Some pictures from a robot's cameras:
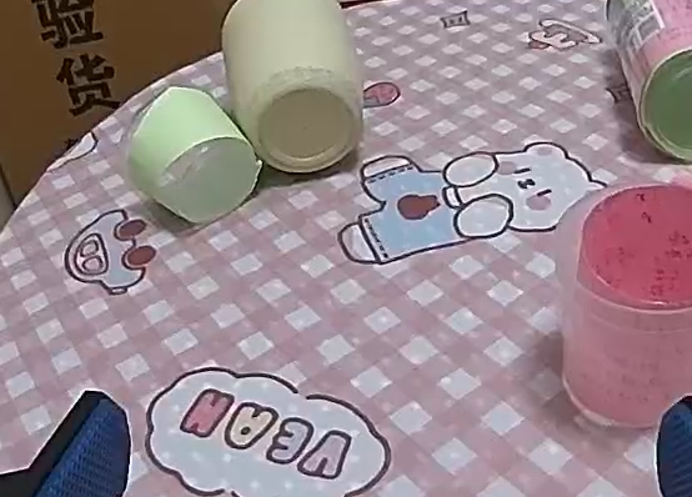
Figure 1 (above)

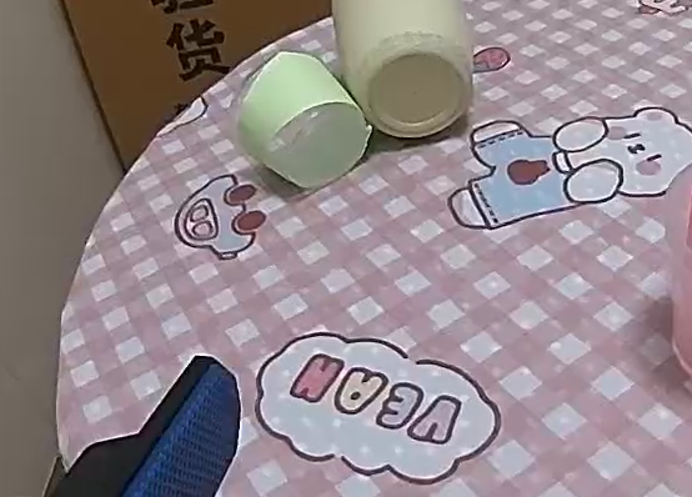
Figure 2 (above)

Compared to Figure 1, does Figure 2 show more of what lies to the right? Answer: no
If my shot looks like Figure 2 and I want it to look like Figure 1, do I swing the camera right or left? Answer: right
